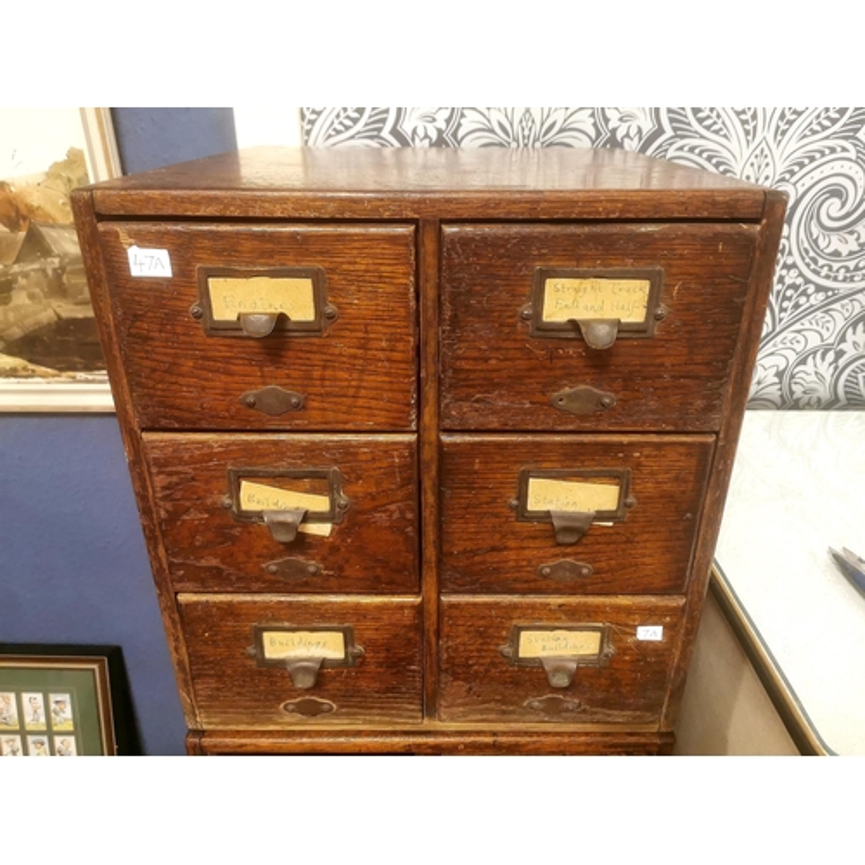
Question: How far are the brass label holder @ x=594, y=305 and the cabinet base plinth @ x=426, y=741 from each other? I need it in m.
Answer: Estimated: 0.332 metres.

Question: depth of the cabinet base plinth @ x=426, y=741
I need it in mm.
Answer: Approximately 754 millimetres.

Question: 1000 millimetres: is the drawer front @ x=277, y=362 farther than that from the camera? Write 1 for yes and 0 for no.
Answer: 0

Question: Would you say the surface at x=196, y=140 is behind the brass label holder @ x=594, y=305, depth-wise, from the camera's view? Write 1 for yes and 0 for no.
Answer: 1

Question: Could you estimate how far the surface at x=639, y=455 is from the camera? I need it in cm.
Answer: About 65.3 centimetres.

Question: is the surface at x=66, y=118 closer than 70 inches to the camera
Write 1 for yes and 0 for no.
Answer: 1

